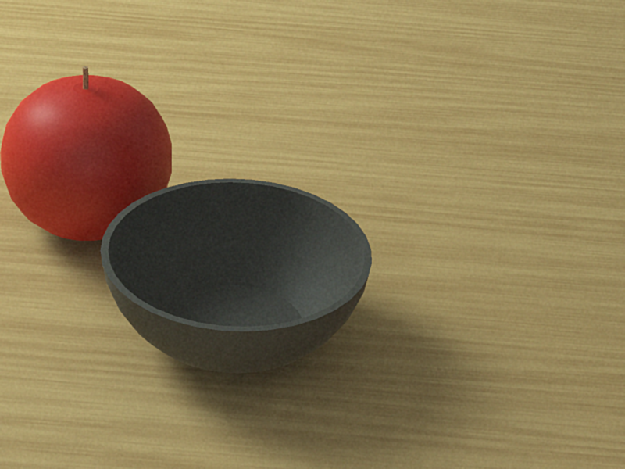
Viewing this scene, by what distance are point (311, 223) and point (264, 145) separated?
12.2 cm

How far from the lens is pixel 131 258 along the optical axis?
0.706 m

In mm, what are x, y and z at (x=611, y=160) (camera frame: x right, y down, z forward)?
(148, -37, 844)

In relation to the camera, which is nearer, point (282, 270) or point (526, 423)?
point (526, 423)

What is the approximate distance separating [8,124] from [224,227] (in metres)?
0.104

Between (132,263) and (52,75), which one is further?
(52,75)

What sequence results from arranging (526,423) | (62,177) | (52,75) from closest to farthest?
1. (526,423)
2. (62,177)
3. (52,75)

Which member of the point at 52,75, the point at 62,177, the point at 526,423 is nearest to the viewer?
the point at 526,423

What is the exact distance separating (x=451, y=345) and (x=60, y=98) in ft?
0.644

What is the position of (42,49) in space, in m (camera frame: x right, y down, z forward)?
(-0.144, -0.099, 0.907)

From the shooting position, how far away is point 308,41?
93.3 centimetres

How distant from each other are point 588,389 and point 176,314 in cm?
17.2

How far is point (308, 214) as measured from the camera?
723 mm

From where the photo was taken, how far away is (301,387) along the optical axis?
26.80 inches

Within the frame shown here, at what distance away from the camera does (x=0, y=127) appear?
0.836m

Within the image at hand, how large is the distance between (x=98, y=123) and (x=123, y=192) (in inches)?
1.23

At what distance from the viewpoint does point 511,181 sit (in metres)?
0.822

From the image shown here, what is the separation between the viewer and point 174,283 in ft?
2.363

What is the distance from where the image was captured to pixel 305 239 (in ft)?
2.380

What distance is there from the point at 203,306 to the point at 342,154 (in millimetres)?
150

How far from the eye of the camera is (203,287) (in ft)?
2.381

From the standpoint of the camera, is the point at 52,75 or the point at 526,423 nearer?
the point at 526,423

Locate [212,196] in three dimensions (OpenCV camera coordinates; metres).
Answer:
(-0.043, -0.016, 0.728)
